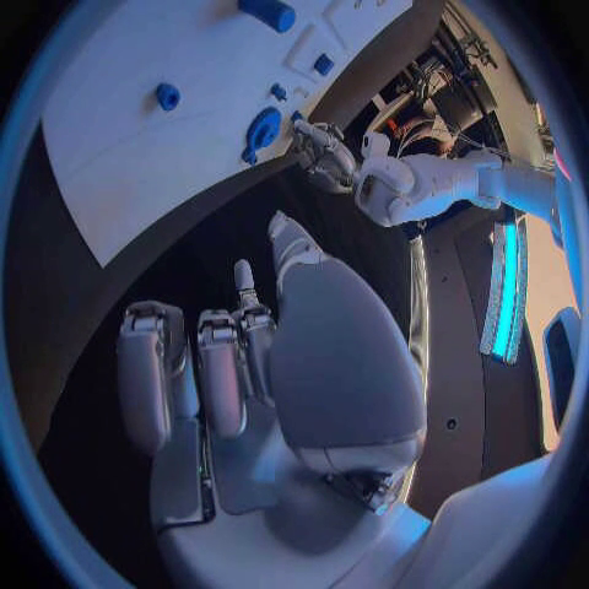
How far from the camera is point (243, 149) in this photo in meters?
0.214

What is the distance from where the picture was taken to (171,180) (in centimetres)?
14.1

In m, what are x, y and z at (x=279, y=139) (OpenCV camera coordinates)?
(-0.023, -0.247, 0.275)

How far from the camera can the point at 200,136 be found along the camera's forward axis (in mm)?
130

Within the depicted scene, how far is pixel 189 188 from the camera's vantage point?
0.180 metres

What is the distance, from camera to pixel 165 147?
4.04 inches

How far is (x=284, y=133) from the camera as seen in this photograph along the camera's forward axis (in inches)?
10.54

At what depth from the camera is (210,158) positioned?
172 millimetres

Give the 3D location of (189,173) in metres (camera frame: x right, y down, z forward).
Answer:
(-0.124, -0.118, 0.160)

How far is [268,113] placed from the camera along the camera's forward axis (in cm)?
17.3

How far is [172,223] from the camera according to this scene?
0.219 m

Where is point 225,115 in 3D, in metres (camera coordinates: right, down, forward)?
(-0.072, -0.156, 0.133)
